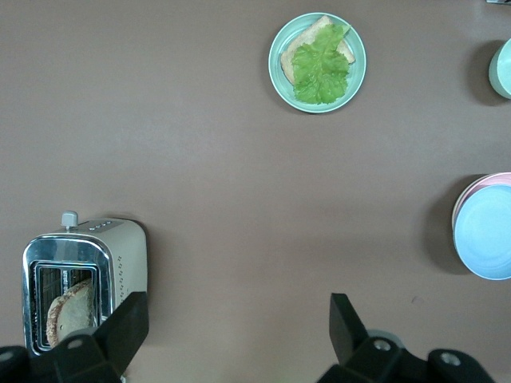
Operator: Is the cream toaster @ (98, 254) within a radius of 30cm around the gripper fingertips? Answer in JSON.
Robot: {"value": false}
